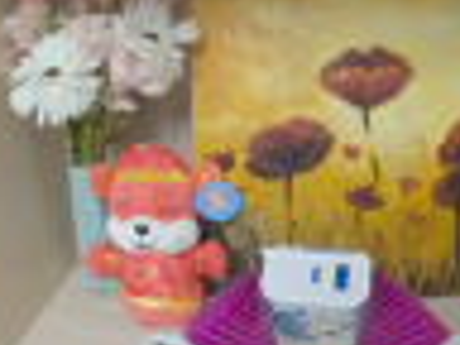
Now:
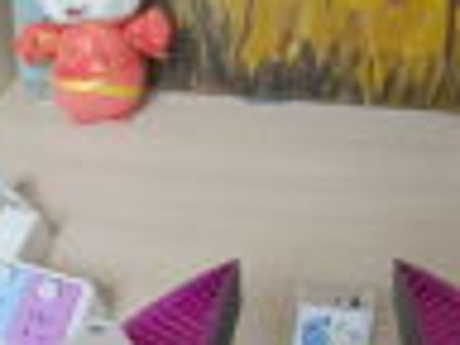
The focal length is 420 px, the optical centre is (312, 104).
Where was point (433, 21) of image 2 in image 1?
[444, 230]
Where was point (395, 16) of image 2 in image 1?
[413, 232]
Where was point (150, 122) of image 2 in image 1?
hidden
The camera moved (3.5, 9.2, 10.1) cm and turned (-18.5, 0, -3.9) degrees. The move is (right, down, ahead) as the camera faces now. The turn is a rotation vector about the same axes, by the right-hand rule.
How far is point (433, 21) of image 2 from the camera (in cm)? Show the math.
In image 1: (444, 230)
Lens distortion: too large to triangulate
Depth by eye ≈ 42.7 cm
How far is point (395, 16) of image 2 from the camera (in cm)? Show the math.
In image 1: (413, 232)
Lens distortion: too large to triangulate
Depth by eye ≈ 42.7 cm
